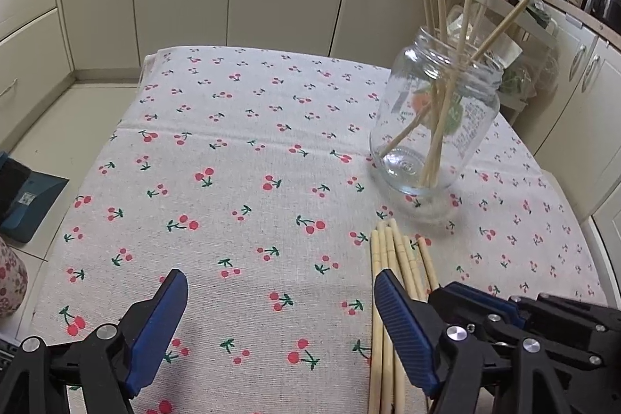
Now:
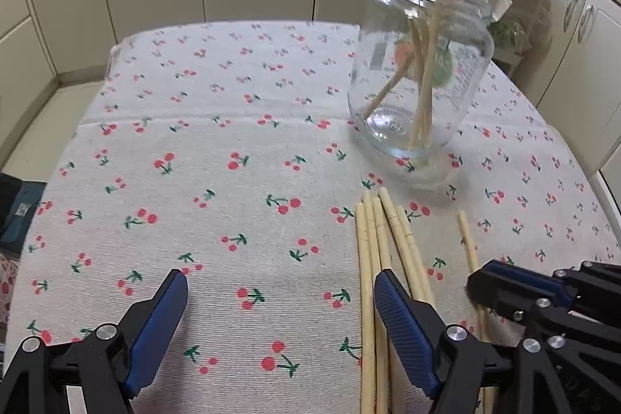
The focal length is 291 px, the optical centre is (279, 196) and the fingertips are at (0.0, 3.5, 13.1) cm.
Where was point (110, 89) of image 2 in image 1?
[149, 98]
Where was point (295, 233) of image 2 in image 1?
[319, 250]
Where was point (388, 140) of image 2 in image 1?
[400, 178]
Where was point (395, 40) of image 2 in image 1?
[415, 90]
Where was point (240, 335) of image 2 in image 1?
[270, 331]
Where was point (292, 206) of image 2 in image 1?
[318, 227]
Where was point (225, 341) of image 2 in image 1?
[258, 336]
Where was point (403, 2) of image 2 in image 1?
[427, 61]
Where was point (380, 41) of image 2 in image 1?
[404, 90]
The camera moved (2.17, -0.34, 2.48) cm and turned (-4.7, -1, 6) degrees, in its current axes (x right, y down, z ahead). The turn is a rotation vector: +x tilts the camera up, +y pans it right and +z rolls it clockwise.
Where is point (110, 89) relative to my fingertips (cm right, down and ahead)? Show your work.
Match in image 1: (149, 98)
Lens distortion: too large to triangulate
Depth by eye ≈ 22.1 cm
Right of the camera ≈ -15.4 cm
Down from the camera ≈ -9.9 cm
Offset = (right, down, depth) − fingertips = (-15.4, -9.9, 22.1) − (0.0, 3.5, 13.1) = (-15.4, -13.4, 9.0) cm
Between the fingers? no
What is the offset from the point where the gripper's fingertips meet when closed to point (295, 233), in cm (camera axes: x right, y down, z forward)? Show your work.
Match in image 1: (319, 250)
Lens distortion: small
With the camera's turn undone = (319, 250) rotated by (4.7, 1, -6) degrees = (328, 221)
Parallax in x = 328 − 295 = 33 px
Pixels from centre = 328 − 279 = 49 px
Depth = (focal length × move right − pixels from centre × move ahead) ÷ parallax = (291 × 2.17 − 49 × 2.48) ÷ 33 = (631.47 − 121.52) ÷ 33 = 509.95 ÷ 33 = 15.5 cm
Right of the camera = (x − centre x) × depth ÷ focal length = (295 − 279) × 15.5 ÷ 291 = 0.9 cm
Down from the camera = (y − centre y) × depth ÷ focal length = (233 − 196) × 15.5 ÷ 291 = 2.0 cm
Offset = (right, down, depth) − fingertips = (0.9, 2.0, 15.5) − (0.0, 3.5, 13.1) = (0.9, -1.5, 2.4) cm
Between the fingers? no
